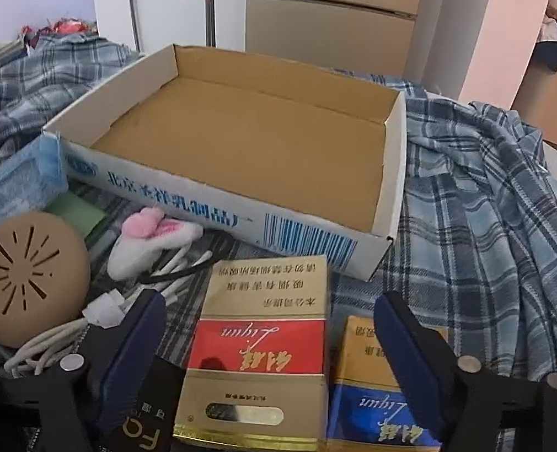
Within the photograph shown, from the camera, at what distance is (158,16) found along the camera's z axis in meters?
1.36

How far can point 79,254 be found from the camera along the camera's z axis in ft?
0.51

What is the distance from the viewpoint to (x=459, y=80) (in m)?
1.04

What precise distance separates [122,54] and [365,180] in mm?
356

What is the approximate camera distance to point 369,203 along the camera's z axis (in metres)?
0.23

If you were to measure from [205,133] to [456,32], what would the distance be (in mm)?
1276

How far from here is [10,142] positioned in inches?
8.76

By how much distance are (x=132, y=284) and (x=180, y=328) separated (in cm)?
3.6

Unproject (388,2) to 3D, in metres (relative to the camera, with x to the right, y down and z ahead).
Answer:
(0.331, -0.647, 0.797)

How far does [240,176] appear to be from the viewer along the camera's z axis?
238 mm

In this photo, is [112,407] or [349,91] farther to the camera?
[349,91]

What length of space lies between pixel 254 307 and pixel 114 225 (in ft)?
0.37

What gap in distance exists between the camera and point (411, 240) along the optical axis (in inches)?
8.34

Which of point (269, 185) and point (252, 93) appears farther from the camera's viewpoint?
point (252, 93)

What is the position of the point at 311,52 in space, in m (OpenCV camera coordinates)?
(0.108, -0.540, 0.960)

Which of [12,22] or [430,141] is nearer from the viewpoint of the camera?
[430,141]

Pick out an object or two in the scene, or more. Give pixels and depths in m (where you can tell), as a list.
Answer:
- blue mesh packet (15, 184)
- tan round slotted disc (28, 278): 0.143 m
- empty cardboard box (268, 146): 0.265 m
- black Face box (142, 444): 0.097 m

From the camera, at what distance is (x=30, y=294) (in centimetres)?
13.7
